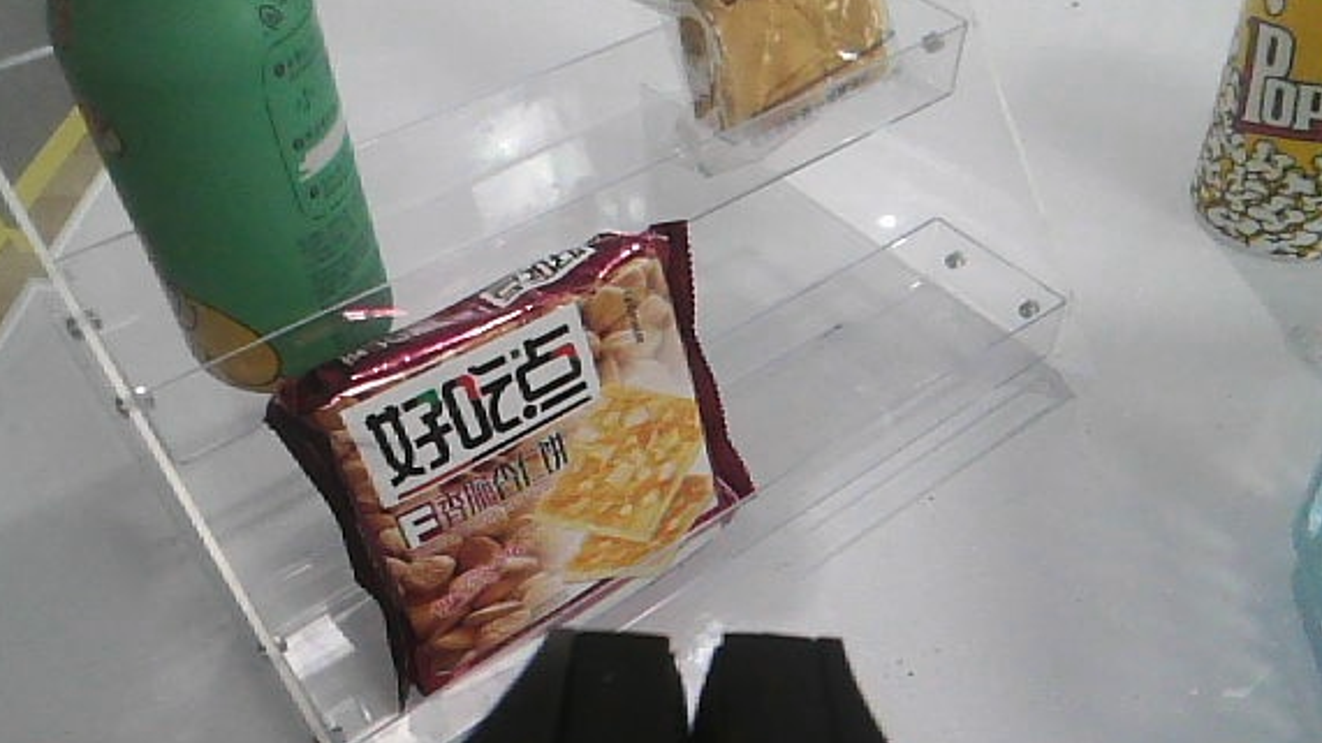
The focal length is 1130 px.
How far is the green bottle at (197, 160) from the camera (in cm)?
29.7
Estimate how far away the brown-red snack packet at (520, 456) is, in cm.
38.4
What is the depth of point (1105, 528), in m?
0.450
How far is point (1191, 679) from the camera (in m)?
0.405
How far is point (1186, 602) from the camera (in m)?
0.426
